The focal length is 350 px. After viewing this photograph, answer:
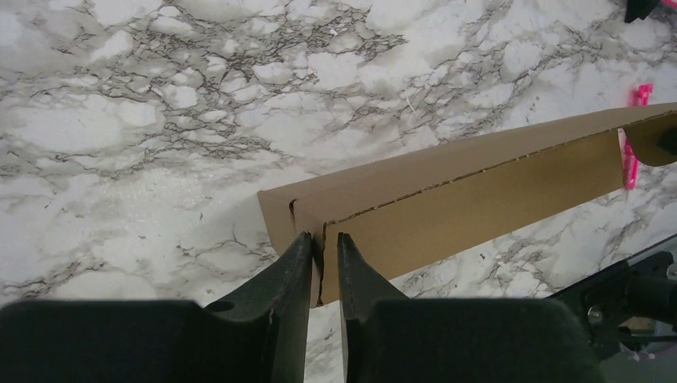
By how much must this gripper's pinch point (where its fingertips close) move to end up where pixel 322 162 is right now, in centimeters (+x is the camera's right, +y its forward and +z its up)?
(-1.4, 22.9, 5.5)

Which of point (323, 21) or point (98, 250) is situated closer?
point (98, 250)

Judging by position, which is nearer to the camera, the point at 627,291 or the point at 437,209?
the point at 437,209

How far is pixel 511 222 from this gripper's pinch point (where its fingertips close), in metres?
0.158

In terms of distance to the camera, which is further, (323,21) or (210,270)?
(323,21)

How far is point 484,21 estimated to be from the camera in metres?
0.443

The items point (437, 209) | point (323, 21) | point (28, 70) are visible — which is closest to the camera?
point (437, 209)

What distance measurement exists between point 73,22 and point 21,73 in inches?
2.43

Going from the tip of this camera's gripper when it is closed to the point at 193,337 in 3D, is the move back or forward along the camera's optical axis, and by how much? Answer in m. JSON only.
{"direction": "back", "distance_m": 0.113}

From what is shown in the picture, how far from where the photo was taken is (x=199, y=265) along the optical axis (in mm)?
340

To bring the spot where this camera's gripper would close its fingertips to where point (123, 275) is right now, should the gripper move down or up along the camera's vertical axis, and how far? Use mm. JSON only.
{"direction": "down", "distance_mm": 56}

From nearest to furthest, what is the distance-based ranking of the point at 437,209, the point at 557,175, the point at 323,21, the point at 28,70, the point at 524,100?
the point at 437,209, the point at 557,175, the point at 28,70, the point at 323,21, the point at 524,100

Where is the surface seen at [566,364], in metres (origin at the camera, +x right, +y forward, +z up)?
(0.020, 0.030, -0.015)

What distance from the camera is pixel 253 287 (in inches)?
3.44

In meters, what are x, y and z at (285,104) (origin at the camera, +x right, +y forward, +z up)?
(-0.059, 0.364, 0.096)

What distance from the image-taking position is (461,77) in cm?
43.3

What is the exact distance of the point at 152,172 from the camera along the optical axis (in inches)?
12.82

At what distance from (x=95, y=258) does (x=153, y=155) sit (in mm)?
106

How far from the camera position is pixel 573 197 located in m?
0.257

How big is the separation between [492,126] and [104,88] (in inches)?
17.18

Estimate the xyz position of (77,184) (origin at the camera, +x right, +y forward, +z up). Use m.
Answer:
(-0.237, 0.307, 0.010)

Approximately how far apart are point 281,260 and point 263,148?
0.265 meters

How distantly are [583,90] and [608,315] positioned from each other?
1.105 ft

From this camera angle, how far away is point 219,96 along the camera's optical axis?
1.127ft

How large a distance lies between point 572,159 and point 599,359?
1.438ft

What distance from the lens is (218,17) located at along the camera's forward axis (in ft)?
1.121

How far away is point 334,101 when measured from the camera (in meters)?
0.381
